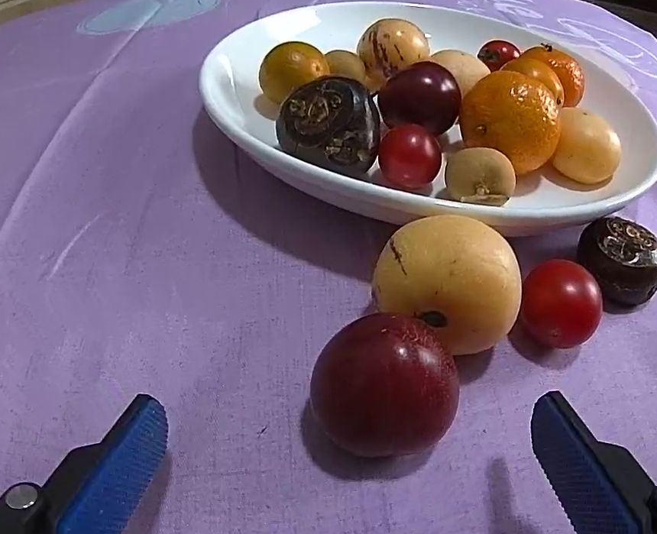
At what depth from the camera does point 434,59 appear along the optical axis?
0.790ft

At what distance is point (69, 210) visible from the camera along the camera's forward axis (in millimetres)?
206

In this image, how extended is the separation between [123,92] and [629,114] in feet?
1.095

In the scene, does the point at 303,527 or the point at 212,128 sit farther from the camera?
the point at 212,128

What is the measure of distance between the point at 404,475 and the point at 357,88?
0.495ft

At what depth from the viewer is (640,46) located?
18.18 inches

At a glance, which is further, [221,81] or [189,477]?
[221,81]

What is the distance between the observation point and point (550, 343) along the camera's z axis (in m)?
0.147

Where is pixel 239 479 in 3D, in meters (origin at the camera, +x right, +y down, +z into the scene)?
(-0.026, 0.062, 0.125)

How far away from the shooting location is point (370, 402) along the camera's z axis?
11.0 cm

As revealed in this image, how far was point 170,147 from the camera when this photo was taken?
0.793 ft

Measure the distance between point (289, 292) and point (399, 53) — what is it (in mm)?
158

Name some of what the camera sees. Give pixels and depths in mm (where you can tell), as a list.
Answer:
- purple cloth (41, 282): 174 mm
- white oval dish (225, 81)
- dark brown water chestnut (620, 258)
- dark red plum (386, 383): 110 mm
- large pale yellow fruit (447, 282): 130 mm
- red cherry tomato (559, 302): 142 mm

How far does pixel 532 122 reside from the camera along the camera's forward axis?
0.185m

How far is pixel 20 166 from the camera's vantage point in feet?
0.770

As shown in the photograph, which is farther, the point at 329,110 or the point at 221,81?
the point at 221,81

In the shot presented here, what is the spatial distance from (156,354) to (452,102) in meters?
0.166

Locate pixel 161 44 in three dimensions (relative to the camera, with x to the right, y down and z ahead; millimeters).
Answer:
(-147, -192, 358)
